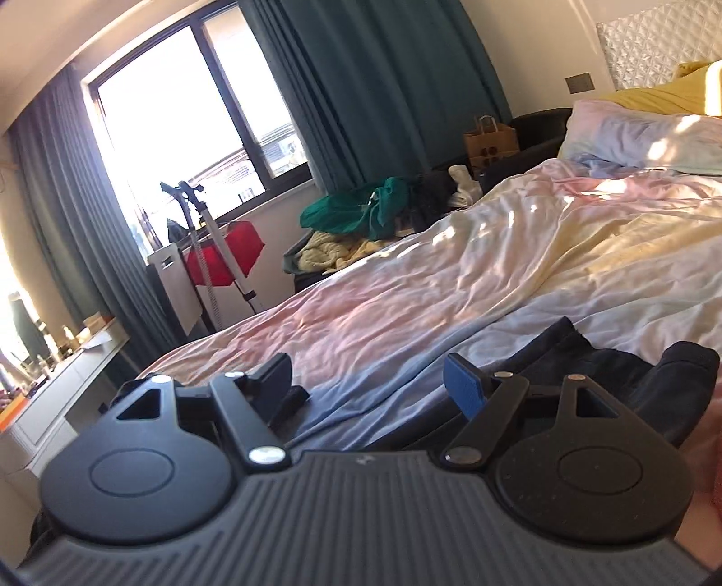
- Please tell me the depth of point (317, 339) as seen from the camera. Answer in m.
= 0.607
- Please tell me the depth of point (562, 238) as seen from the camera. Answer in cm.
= 52.6
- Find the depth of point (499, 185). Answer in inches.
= 34.7
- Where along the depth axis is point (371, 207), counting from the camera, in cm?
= 153.6
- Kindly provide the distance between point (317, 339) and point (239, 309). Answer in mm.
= 1103
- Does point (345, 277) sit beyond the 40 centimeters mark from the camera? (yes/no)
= Yes
